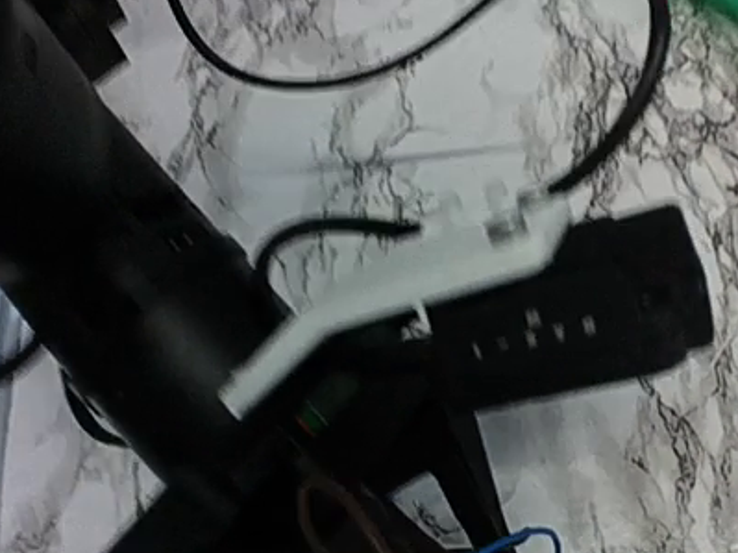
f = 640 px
How far off is pixel (461, 446) from whoever took this picture? In centimetres, please. Return JSON.
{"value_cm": 16}
What depth would a depth sensor at the camera report for pixel (472, 91)? In centimetres, please. Return JSON.
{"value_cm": 32}
Quick one: depth of pixel (592, 65)? In centimetres, please. Return JSON.
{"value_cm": 32}
What's the depth of pixel (313, 426) in this frame? In centimetres, please. Return JSON.
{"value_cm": 13}
What is the direct line distance between pixel (313, 26) and pixel (592, 65)? In centimetres, please. Return JSON.
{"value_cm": 17}
For this image, determine the depth of pixel (725, 102). In centimetres, please. Return JSON.
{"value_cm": 30}
